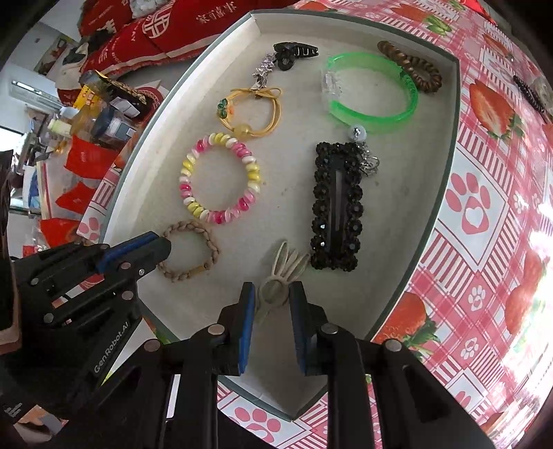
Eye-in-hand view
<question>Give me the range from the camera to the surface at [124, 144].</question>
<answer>17.2 inches</answer>
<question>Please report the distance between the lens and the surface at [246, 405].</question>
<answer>5.3 inches</answer>
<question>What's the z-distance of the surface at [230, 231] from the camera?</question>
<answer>5.7 inches</answer>
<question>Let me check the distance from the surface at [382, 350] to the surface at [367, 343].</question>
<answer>0.4 inches</answer>
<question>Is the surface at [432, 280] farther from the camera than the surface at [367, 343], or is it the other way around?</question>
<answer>The surface at [432, 280]</answer>
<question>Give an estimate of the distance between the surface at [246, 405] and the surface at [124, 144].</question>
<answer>24.5 inches</answer>
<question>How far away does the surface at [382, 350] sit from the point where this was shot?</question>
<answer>2.5 inches</answer>
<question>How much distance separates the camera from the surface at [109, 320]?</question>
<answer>2.9 inches</answer>
